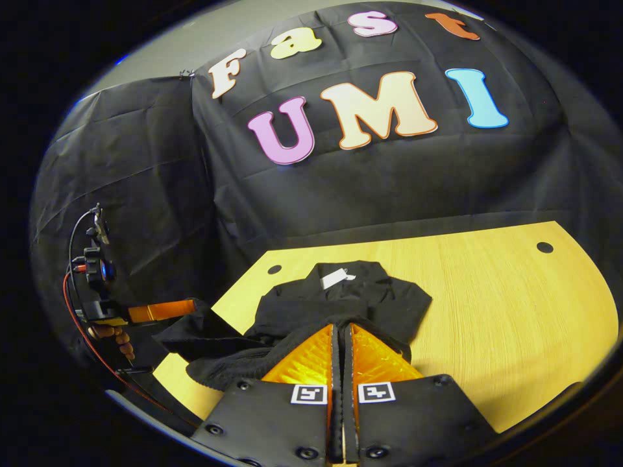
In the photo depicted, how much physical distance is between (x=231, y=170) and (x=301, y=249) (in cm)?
57.6

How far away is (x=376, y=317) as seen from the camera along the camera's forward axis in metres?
0.352

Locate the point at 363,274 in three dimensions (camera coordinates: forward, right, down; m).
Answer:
(0.507, 0.129, 0.112)

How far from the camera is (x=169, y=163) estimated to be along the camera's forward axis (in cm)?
78.3

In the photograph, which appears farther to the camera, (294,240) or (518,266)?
(294,240)

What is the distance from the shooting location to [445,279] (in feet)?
1.229

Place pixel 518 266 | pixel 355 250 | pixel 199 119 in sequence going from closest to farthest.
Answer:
pixel 518 266
pixel 355 250
pixel 199 119

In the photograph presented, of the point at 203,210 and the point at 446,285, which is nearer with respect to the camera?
the point at 446,285

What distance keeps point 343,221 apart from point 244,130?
648 mm

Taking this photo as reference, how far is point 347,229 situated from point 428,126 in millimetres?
560

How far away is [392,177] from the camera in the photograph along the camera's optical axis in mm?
697

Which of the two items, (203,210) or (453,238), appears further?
(203,210)

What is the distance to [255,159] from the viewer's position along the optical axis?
88.4 cm

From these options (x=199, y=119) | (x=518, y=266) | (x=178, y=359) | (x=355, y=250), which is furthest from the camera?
(x=199, y=119)

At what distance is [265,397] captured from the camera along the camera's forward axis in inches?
2.13

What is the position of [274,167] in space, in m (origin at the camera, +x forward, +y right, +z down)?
(0.866, -0.162, -0.323)

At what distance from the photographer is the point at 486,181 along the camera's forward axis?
0.542 meters

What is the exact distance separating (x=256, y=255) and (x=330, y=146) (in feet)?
2.414

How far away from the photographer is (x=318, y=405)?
0.165ft

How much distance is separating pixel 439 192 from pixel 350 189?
32.7 cm

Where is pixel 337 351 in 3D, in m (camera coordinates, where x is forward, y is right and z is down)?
(0.096, 0.012, 0.070)

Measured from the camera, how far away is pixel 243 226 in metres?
1.089

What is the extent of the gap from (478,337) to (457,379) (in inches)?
3.47
